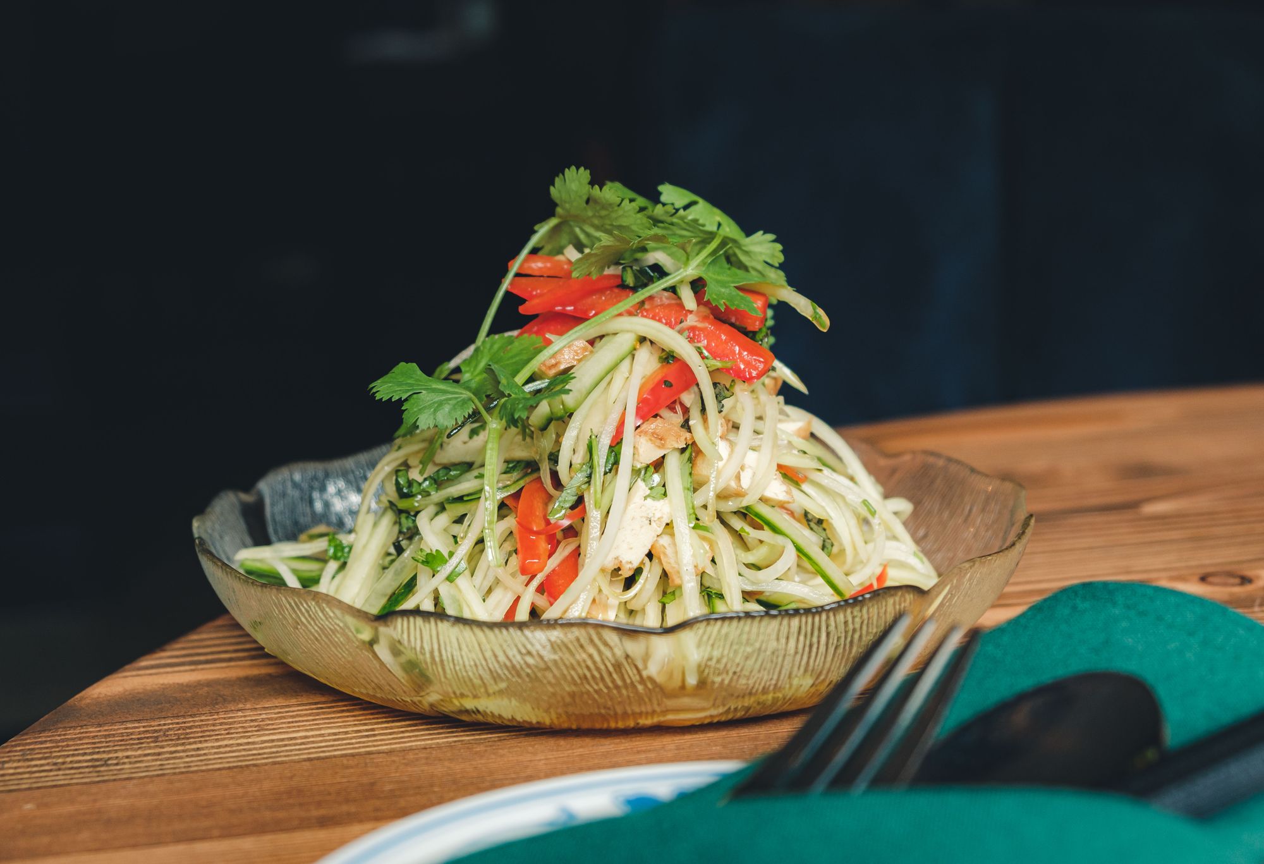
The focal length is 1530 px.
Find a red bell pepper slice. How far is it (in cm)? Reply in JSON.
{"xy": [715, 340], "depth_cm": 43.5}
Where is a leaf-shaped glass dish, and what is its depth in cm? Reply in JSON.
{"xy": [604, 650], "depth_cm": 35.0}
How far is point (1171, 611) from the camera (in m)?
0.363
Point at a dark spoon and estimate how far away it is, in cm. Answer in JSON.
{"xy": [1054, 736], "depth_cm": 31.6}
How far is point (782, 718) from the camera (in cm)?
38.4
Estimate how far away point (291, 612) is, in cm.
37.4
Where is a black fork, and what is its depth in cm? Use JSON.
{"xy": [872, 720], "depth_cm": 31.9}
